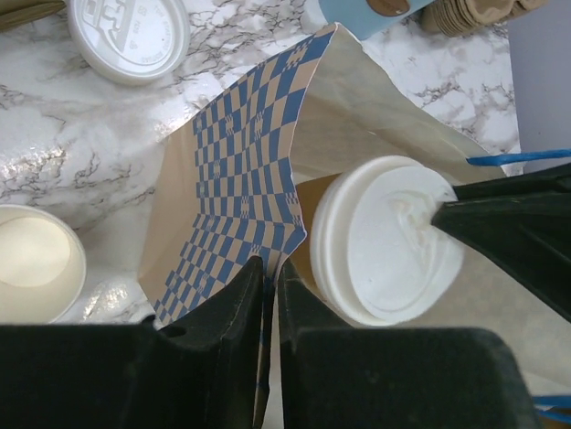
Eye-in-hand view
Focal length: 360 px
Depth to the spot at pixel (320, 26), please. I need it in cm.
43.9

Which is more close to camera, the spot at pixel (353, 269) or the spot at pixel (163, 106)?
spot at pixel (353, 269)

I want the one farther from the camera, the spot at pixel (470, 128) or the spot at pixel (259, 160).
spot at pixel (470, 128)

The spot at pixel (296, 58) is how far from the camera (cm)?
13.0

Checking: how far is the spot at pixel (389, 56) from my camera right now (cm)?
49.5

